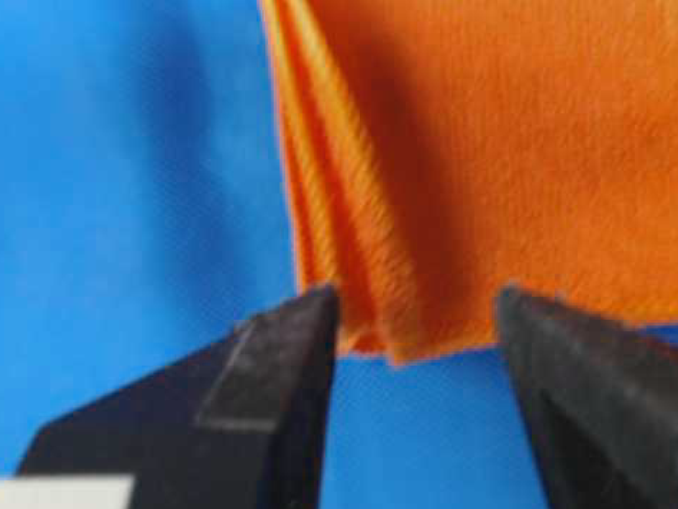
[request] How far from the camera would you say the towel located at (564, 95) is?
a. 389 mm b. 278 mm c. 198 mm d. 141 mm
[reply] c
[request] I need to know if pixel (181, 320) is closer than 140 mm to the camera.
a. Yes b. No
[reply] b
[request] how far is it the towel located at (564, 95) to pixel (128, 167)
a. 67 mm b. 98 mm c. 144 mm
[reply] b
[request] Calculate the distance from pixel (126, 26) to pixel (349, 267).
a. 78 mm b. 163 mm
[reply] a
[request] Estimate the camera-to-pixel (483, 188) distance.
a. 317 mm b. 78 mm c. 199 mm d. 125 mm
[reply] c
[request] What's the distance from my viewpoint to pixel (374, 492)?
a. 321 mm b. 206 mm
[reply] b
